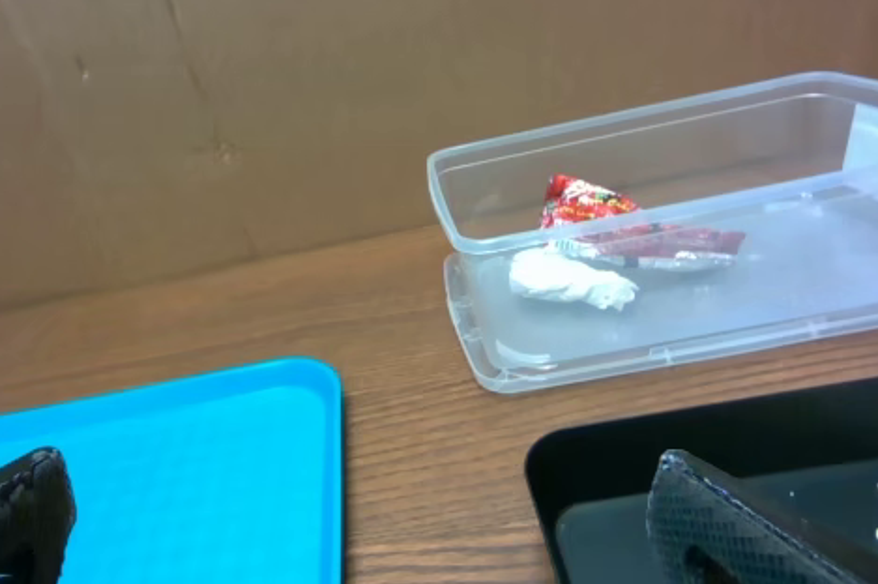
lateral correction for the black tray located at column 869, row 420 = 23.2 cm right
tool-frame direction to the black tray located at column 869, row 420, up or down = down
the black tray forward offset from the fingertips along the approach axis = 14.9 cm
